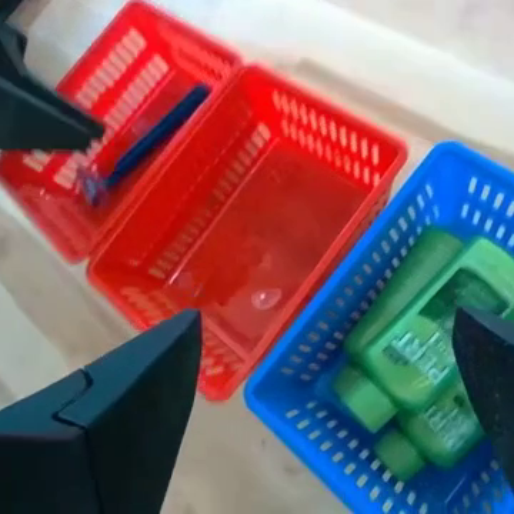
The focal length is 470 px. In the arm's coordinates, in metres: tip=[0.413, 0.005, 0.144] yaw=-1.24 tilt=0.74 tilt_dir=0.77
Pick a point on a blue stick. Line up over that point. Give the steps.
Blue stick: at (149, 134)
Going straight down, the gripper lands at: (403, 363)
Offset right in the image ≈ -0.175 m
Offset up in the image ≈ 0.166 m
Image right, in the arm's axes = (cos(yaw), sin(yaw)) = (cos(-1.24), sin(-1.24)) = (0.325, -0.946)
Image up, in the arm's axes = (-sin(yaw), cos(yaw)) = (0.946, 0.325)
Move = offset right · image right + offset up · image up = -0.175 · (0.325, -0.946) + 0.166 · (0.946, 0.325) = (0.100, 0.219) m
Goal = tip + move = (0.413, 0.005) + (0.100, 0.219) = (0.513, 0.224) m
Distance to move = √(0.100² + 0.219²) = 0.241 m
Lined up to begin with (within 0.02 m)? 0.241 ≥ 0.02, so no
